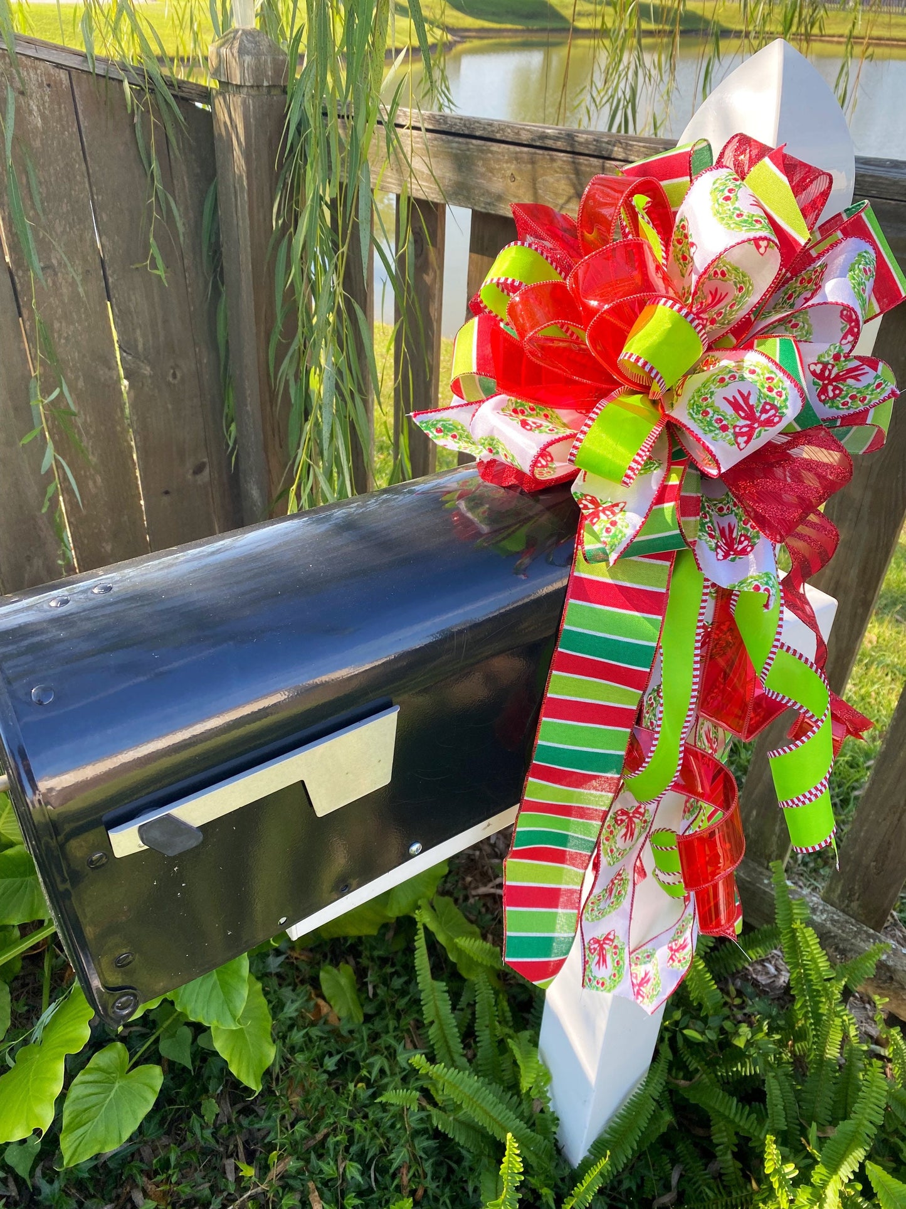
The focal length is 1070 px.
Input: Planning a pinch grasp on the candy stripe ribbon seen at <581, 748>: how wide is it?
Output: around 0.058m
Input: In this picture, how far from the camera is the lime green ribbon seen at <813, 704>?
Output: around 0.750m
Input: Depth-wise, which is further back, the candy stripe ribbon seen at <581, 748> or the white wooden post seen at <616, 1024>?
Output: the white wooden post
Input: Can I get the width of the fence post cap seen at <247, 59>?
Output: around 0.088m
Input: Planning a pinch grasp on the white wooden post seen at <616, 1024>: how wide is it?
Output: around 0.102m
